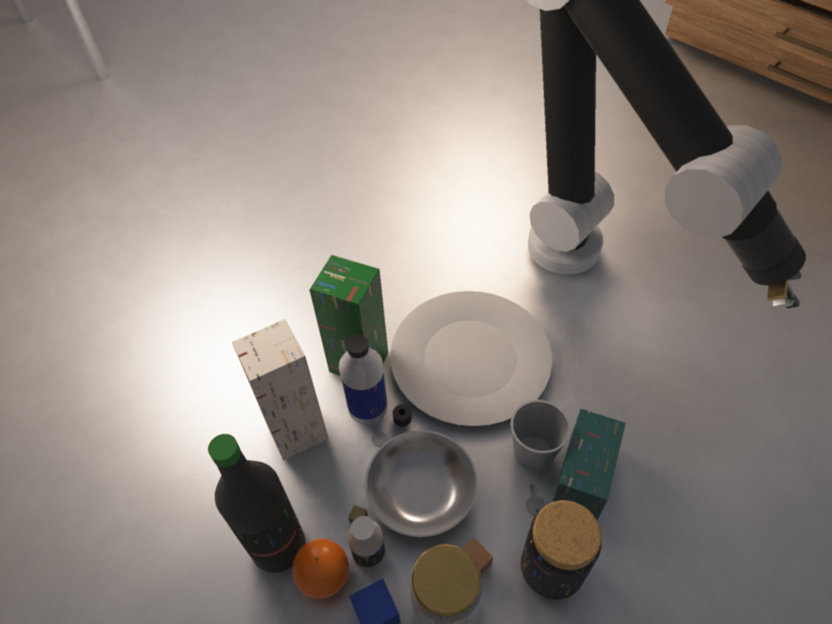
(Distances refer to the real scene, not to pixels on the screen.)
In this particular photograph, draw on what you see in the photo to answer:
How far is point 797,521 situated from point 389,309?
26.92 inches

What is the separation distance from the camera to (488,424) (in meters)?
1.021

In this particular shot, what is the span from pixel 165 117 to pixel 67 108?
0.237m

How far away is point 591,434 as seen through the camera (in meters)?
0.940

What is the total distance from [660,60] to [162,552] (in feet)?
2.997

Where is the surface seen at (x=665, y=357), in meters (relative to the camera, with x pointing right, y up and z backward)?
(0.404, -0.073, -1.104)

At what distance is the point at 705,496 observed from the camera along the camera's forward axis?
0.962 m

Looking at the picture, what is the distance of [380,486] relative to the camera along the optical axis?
0.969 meters

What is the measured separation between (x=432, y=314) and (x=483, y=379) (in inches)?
5.88

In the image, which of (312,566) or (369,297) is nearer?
(312,566)

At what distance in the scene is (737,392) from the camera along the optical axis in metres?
1.061

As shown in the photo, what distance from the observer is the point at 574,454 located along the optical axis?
36.31 inches

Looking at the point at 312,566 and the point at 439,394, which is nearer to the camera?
the point at 312,566

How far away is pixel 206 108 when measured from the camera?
1.533 meters

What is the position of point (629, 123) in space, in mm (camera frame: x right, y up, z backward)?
(457, 403, -1462)

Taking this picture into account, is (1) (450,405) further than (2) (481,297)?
No

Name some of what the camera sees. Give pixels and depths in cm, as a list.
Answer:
- bottle (363,381): 94.7 cm
- jar (445,587): 76.0 cm

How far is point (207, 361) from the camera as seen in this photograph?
3.678 feet
